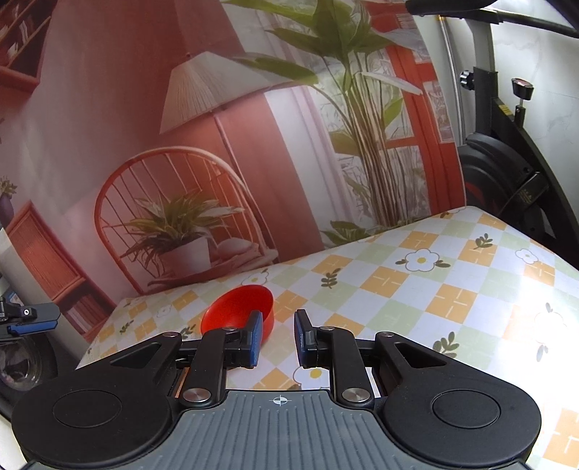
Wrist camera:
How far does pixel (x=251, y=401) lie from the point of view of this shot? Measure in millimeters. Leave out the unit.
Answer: 55
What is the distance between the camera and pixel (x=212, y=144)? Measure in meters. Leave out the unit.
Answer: 0.526
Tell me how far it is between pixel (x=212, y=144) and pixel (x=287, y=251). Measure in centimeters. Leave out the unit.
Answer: 31.9
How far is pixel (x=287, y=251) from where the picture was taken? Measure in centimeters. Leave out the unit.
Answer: 68.3
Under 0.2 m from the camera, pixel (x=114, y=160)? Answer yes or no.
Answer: no
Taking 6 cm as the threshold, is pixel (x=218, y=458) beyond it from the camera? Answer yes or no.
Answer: no
